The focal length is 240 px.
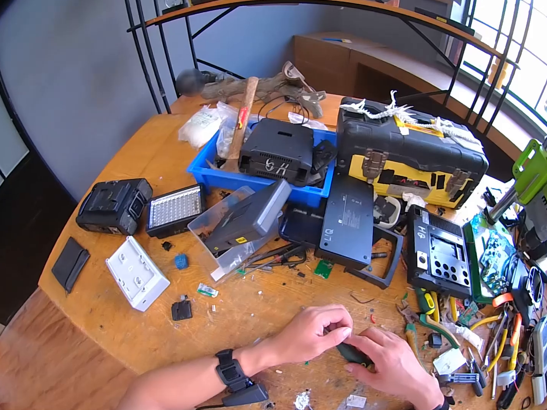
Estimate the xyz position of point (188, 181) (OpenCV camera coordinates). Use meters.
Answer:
(-0.228, -0.067, 0.602)

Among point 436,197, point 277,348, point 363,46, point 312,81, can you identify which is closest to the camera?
point 277,348

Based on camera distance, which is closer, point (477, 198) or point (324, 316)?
point (324, 316)

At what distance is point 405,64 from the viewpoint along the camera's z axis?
109.4 centimetres

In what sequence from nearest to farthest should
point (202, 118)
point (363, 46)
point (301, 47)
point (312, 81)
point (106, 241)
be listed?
1. point (106, 241)
2. point (202, 118)
3. point (363, 46)
4. point (301, 47)
5. point (312, 81)

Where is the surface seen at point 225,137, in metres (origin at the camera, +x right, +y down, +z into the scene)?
(-0.115, -0.163, 0.543)

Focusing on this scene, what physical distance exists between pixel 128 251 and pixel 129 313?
0.426 ft

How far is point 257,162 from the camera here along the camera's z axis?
1.402 ft

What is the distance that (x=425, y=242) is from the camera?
15.27 inches

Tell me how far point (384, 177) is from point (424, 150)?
0.108 metres

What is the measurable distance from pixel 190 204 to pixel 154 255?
5.47 inches

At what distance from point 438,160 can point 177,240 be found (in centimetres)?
58.3

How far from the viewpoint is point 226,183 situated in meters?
0.549

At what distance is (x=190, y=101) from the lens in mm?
1073

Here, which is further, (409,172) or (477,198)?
(477,198)

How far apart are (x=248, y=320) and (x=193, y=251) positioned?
18.8 centimetres

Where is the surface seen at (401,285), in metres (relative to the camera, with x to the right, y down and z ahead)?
(0.247, 0.152, 0.389)

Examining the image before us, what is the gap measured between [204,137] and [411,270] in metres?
0.637

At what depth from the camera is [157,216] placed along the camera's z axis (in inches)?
18.92

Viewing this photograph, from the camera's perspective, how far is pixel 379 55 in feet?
3.770

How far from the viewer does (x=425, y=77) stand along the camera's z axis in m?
1.019

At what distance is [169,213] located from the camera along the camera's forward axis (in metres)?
0.482

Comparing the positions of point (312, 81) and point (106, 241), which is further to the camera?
point (312, 81)
